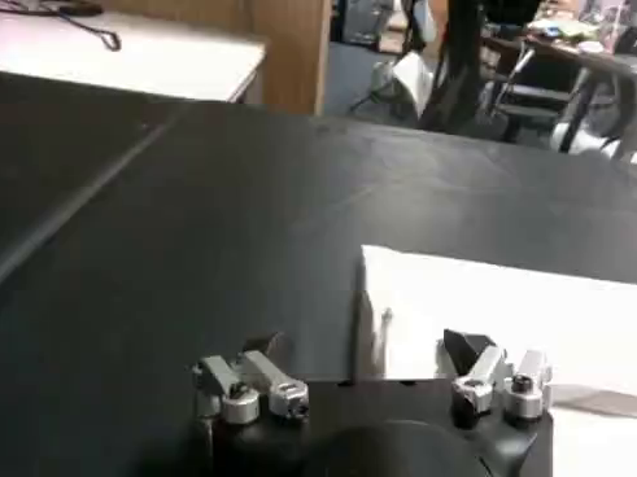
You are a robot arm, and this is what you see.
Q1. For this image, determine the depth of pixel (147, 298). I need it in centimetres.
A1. 25.4 centimetres

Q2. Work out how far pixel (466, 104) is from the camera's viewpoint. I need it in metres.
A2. 1.525 metres

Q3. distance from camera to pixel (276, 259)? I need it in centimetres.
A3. 29.6 centimetres

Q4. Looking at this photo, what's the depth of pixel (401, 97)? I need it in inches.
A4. 130.6 inches

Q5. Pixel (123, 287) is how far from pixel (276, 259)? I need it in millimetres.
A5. 95 millimetres

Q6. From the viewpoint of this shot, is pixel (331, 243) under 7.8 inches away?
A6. no

